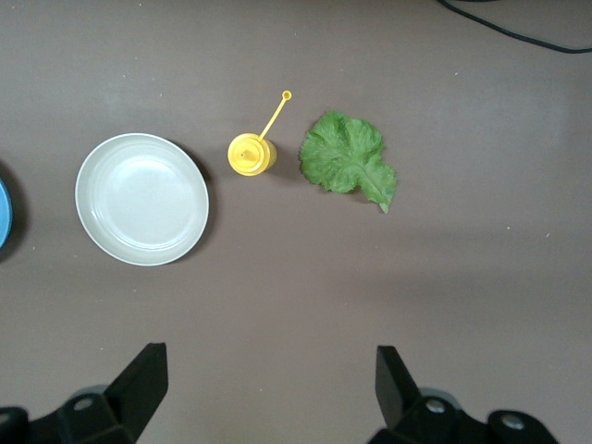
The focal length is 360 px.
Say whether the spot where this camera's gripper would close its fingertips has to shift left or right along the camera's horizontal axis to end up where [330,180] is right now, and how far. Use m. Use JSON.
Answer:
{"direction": "right", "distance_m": 0.059}

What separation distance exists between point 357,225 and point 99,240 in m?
0.397

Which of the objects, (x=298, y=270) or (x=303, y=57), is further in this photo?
(x=298, y=270)

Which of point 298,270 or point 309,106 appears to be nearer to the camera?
point 309,106

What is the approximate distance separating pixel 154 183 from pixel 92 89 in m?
0.163

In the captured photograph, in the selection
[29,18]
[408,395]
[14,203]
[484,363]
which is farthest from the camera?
[484,363]

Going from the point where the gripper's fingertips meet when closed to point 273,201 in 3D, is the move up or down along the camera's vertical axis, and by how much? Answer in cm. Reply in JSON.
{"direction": "up", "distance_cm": 9.4}

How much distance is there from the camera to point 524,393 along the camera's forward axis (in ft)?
2.013

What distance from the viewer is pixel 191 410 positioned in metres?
0.624

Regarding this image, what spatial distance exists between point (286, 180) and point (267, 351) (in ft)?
0.945

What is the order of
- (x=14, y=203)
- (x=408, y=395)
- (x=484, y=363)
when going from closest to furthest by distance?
1. (x=408, y=395)
2. (x=14, y=203)
3. (x=484, y=363)

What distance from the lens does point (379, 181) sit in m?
0.536

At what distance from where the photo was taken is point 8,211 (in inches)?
21.18

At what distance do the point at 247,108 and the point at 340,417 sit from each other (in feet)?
1.775

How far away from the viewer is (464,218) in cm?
55.6

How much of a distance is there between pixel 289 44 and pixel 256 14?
0.201ft

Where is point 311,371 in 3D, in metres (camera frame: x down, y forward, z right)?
(0.252, 0.608, 0.022)

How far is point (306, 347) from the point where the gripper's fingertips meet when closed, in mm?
460

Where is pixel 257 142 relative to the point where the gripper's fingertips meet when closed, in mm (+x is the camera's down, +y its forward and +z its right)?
(-148, 227, -34)

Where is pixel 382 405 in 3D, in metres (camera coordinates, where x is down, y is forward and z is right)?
(0.071, 0.138, 0.033)

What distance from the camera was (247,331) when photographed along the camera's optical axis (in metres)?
0.594

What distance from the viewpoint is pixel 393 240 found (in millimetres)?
563

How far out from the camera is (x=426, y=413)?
0.332 ft

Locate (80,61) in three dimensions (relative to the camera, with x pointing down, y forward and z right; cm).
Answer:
(-23.6, 51.5, -31.6)

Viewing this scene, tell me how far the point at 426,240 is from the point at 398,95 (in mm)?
224

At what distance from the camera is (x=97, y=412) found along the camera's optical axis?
0.103m

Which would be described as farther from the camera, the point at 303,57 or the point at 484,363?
the point at 484,363
